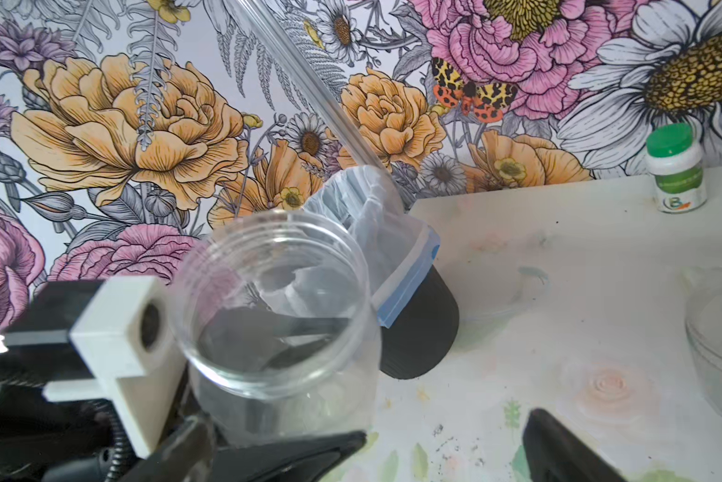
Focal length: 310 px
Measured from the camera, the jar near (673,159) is 36.6 centimetres away.
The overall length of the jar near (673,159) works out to 10.6 centimetres.
